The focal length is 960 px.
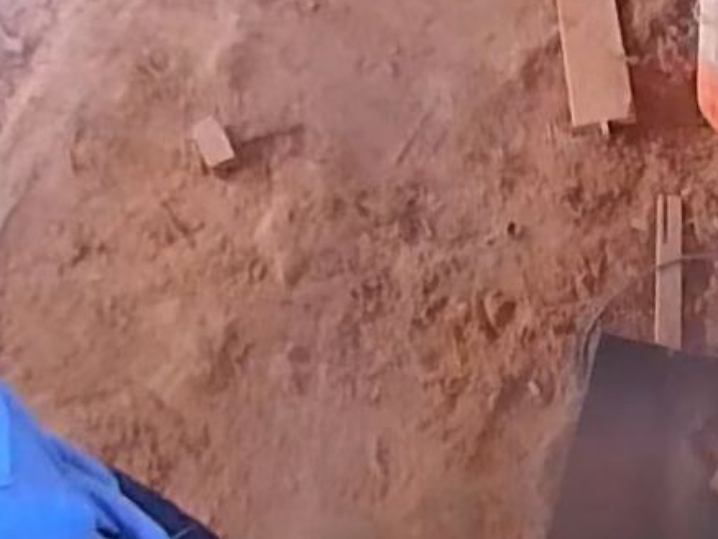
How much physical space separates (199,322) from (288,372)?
6.96 inches

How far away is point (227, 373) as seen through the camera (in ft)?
5.17

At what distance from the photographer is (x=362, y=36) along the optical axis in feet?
6.47

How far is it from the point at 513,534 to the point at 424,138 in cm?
72.8

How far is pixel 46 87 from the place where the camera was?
199.7cm

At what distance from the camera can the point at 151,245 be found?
5.778 feet

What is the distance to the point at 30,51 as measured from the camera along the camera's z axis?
2056mm

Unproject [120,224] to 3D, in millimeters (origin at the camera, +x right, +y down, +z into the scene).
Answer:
(-396, -78, 1797)

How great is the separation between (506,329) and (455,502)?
300mm

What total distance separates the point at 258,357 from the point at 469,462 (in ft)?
1.22

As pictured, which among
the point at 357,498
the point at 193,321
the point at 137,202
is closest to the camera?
the point at 357,498

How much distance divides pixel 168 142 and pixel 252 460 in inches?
25.32

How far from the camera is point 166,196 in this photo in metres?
1.81

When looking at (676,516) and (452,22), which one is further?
(452,22)

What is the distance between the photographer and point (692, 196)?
5.380ft

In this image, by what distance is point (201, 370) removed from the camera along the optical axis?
158.6 cm

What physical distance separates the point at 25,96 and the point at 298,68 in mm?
519

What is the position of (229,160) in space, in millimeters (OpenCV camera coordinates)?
(-214, -192, 1778)

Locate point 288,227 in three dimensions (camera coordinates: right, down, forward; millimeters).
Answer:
(-108, -70, 1675)

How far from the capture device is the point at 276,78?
190.8cm

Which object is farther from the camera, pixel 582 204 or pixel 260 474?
pixel 582 204

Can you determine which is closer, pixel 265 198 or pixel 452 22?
pixel 265 198

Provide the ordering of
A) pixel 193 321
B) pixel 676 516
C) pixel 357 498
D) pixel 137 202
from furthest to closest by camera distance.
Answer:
pixel 137 202
pixel 193 321
pixel 357 498
pixel 676 516
